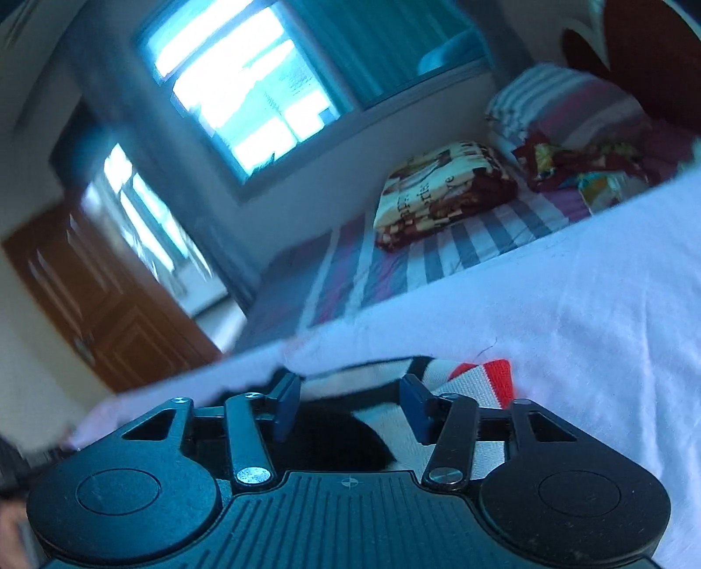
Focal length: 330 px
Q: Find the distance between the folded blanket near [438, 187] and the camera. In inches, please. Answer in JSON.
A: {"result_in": 37.6}
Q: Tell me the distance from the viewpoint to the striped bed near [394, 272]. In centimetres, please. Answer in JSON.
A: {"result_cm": 98.5}
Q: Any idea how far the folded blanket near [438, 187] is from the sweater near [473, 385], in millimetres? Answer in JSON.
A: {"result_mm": 898}
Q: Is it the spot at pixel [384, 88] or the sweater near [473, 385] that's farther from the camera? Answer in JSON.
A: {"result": "spot at pixel [384, 88]"}
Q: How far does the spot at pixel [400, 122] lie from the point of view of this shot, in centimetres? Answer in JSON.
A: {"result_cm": 138.9}
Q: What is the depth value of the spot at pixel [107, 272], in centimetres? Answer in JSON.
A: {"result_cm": 185.9}
